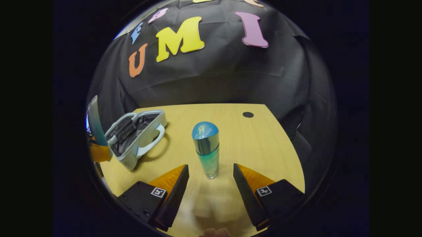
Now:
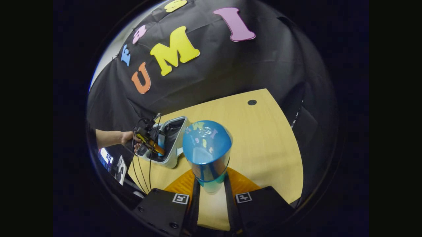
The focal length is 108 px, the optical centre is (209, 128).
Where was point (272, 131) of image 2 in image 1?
[270, 148]
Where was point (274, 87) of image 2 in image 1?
[274, 105]
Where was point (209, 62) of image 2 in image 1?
[210, 58]
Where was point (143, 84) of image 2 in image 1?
[136, 66]
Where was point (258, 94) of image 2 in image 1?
[256, 108]
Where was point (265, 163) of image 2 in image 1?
hidden
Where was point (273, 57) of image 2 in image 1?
[282, 72]
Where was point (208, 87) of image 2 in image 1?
[201, 87]
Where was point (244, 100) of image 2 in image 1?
[238, 110]
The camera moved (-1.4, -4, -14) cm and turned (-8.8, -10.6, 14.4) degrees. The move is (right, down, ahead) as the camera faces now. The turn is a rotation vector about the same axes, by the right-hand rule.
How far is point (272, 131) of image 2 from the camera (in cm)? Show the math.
Match in image 1: (270, 148)
Lens distortion: too large to triangulate
Depth by eye ≈ 39.6 cm
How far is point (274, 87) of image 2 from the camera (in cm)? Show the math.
Match in image 1: (274, 105)
Lens distortion: too large to triangulate
Depth by eye ≈ 63.3 cm
